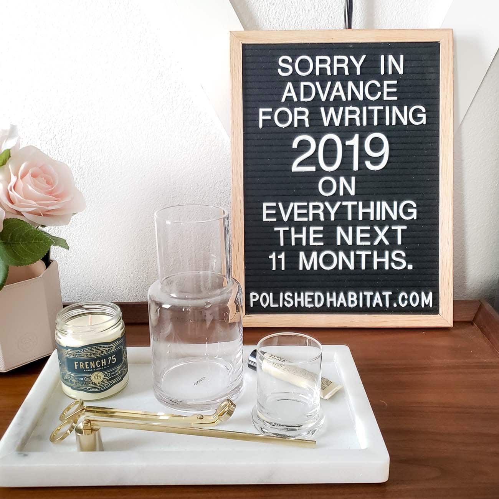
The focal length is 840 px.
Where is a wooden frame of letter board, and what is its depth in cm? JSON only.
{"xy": [444, 173], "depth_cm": 106.9}
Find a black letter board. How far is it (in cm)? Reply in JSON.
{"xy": [343, 177], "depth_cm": 107.6}
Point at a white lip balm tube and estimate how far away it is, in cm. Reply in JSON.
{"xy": [293, 374], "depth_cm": 92.7}
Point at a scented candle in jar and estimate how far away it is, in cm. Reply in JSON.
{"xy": [91, 350], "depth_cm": 91.6}
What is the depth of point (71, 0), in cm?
104.7
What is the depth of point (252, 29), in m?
1.069
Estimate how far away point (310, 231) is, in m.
1.088
